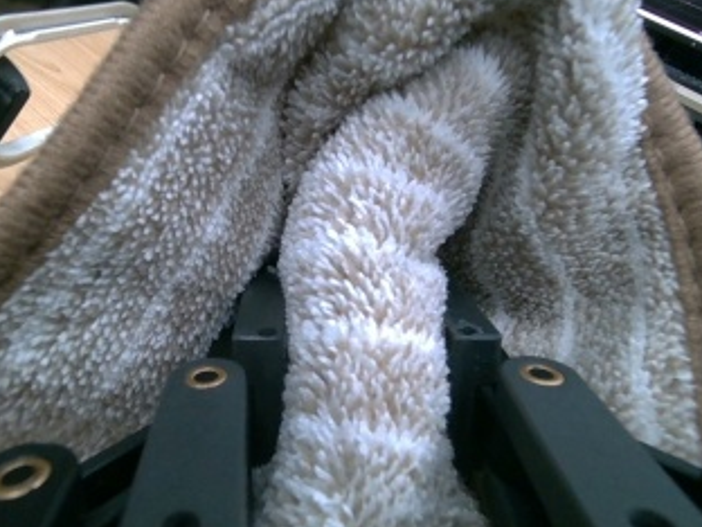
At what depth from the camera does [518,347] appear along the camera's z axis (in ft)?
0.32

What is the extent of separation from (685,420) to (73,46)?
1.540 ft

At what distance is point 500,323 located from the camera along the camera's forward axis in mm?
99

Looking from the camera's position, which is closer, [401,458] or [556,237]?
[401,458]

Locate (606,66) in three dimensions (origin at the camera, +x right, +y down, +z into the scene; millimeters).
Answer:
(39, -30, 79)

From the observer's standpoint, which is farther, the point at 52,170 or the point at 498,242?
the point at 498,242

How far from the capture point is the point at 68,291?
88 mm

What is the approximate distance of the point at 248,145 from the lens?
0.259ft

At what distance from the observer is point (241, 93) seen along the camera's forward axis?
76 millimetres

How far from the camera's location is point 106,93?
0.07m

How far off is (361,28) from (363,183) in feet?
0.08

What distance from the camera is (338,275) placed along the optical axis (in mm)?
73

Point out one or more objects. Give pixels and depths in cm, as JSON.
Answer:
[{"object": "beige towel", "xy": [370, 327], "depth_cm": 7.1}]

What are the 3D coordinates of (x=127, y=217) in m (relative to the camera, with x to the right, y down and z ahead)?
(-0.038, -0.008, 0.079)

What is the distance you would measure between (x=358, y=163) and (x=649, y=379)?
6.3 centimetres

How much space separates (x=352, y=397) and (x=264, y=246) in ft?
0.10

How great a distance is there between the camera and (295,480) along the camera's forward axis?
0.07m
